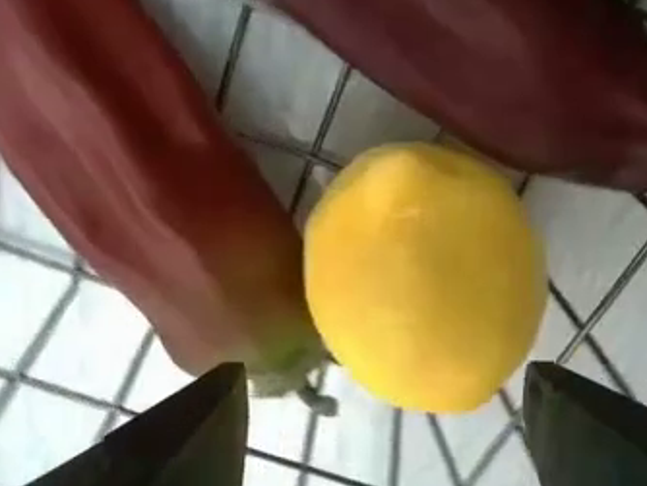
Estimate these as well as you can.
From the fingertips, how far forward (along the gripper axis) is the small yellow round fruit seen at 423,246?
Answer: 2.2 centimetres
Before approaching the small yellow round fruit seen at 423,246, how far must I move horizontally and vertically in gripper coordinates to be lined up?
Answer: Right 0.8 centimetres, up 2.0 centimetres
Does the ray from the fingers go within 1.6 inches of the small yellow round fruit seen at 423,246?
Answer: Yep
